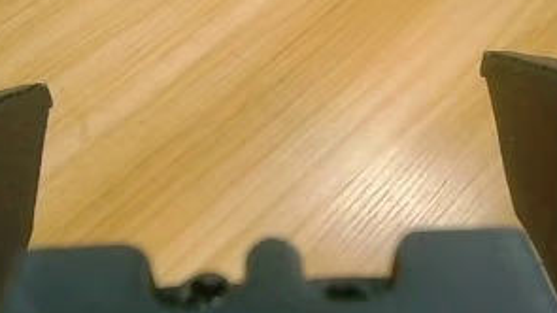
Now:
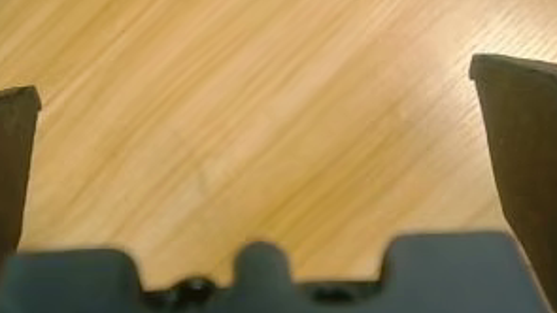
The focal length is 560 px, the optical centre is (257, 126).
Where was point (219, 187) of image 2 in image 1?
[100, 136]
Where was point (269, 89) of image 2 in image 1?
[150, 60]
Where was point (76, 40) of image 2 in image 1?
out of view
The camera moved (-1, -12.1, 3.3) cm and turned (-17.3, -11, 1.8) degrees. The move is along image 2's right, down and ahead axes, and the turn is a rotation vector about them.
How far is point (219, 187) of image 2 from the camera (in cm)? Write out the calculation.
Match in image 1: (100, 136)
Lens distortion: small
With the camera's turn undone = (100, 136) rotated by (17.3, 11, -1.8) degrees = (206, -32)
Parallax in y = -32 - 187 = -219 px
Pixels from centre = -32 - 126 = -158 px
Depth = (focal length * move down - pixels from centre * move ahead) / parallax = (560 * (-12.1) - (-158) * 3.3) / (-219) = (-6776 - (-521.4)) / (-219) = -6254.6 / (-219) = 28.6 cm
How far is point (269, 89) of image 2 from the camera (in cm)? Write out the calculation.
Match in image 1: (150, 60)
Lens distortion: small
With the camera's turn undone = (150, 60) rotated by (17.3, 11, -1.8) degrees = (250, -119)
Parallax in y = -119 - 89 = -208 px
Pixels from centre = -119 - 126 = -245 px
Depth = (focal length * move down - pixels from centre * move ahead) / parallax = (560 * (-12.1) - (-245) * 3.3) / (-208) = (-6776 - (-808.5)) / (-208) = -5967.5 / (-208) = 28.7 cm
